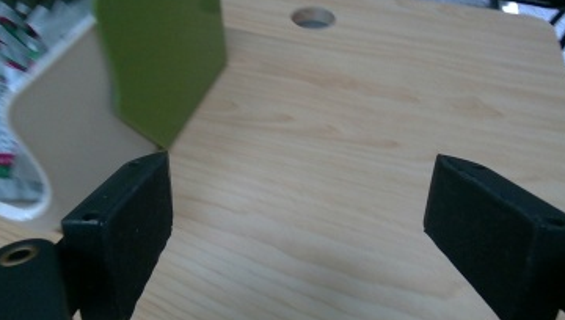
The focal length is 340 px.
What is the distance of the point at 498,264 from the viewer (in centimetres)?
7.4

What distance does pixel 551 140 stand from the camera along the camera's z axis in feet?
0.904

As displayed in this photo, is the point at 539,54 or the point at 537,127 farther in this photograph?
the point at 539,54

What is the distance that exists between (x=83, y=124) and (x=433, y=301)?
21.2 cm

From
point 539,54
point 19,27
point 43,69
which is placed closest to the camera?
point 43,69

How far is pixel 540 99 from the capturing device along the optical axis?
0.307m

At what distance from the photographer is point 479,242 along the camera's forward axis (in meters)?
0.080

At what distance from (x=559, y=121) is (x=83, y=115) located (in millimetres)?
349

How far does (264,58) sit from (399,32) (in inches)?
6.06

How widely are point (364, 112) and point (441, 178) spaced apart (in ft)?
0.678

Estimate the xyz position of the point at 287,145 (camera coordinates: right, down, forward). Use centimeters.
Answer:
(0.4, -1.2, 26.6)

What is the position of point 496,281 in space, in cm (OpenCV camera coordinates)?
(4.6, 2.6, 7.5)

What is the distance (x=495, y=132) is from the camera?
0.918ft

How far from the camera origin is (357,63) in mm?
336

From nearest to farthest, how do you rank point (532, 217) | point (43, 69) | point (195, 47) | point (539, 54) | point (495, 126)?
point (532, 217) < point (43, 69) < point (195, 47) < point (495, 126) < point (539, 54)

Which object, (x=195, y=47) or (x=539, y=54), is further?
(x=539, y=54)

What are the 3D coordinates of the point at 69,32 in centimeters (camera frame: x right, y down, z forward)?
(-12.3, -7.4, 19.0)

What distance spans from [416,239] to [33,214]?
0.216 m

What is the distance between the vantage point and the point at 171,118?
0.251 metres

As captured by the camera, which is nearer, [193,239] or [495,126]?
[193,239]

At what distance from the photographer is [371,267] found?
0.677 feet

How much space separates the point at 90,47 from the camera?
0.158 meters

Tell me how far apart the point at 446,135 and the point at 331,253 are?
0.463 feet
